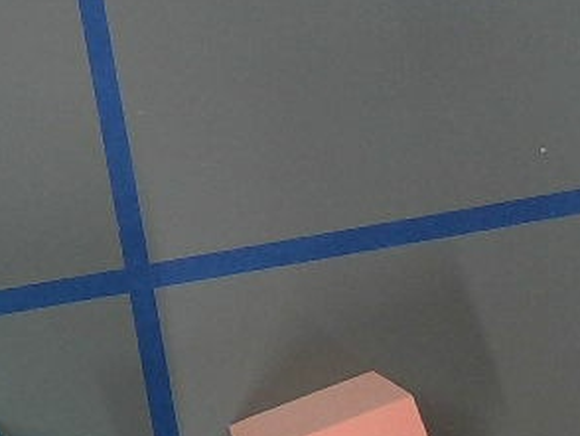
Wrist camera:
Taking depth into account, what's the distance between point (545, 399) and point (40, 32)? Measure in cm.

about 25.4 centimetres

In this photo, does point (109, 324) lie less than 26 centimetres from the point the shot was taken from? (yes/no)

no

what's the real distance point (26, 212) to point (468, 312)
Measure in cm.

about 18.4 centimetres

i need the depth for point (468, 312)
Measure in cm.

about 38.5 centimetres

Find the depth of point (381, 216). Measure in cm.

about 38.1 centimetres

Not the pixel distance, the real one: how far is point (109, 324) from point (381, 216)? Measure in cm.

about 11.9 centimetres

